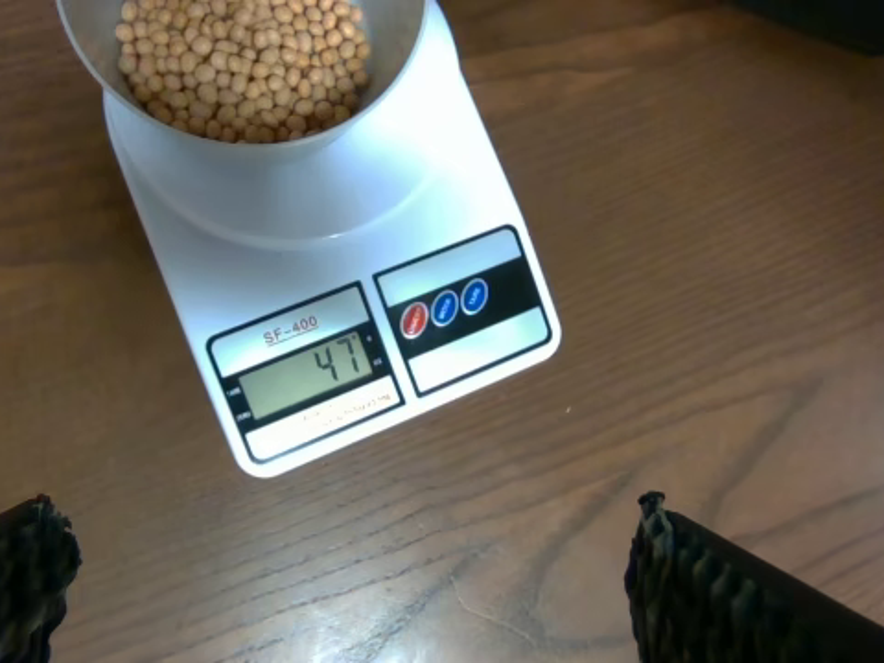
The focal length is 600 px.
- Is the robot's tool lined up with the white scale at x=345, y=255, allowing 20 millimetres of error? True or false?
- True
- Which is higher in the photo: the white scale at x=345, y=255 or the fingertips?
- The white scale at x=345, y=255
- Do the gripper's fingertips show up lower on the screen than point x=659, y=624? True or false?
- False
